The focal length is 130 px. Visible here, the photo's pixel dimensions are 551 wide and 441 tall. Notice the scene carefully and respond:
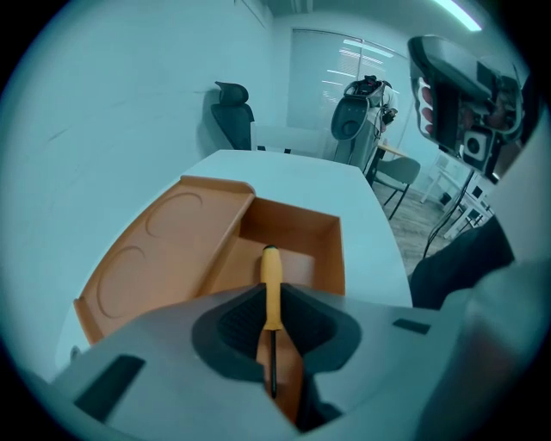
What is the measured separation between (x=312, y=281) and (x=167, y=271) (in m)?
0.163

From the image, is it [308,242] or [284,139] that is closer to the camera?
[308,242]

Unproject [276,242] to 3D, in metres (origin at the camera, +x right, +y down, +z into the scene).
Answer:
(0.005, 0.033, 0.189)

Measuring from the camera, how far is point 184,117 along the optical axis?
50.4 centimetres

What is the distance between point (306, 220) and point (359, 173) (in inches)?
13.83

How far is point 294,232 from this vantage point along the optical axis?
20.0 centimetres

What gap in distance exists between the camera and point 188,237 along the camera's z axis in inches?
5.18

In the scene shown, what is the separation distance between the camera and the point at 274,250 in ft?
0.456

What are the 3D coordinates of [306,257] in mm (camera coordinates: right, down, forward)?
(45, 53, 173)

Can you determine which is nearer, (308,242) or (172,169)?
(308,242)

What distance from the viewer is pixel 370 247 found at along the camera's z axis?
0.189 meters

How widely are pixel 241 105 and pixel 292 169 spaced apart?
0.876m

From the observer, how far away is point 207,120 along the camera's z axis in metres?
0.669

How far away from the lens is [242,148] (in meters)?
0.780

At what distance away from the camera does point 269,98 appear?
4.830ft

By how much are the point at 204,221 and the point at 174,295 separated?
88mm

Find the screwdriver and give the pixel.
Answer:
(273,280)

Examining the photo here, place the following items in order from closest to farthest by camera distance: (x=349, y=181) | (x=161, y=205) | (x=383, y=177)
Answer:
(x=161, y=205)
(x=349, y=181)
(x=383, y=177)
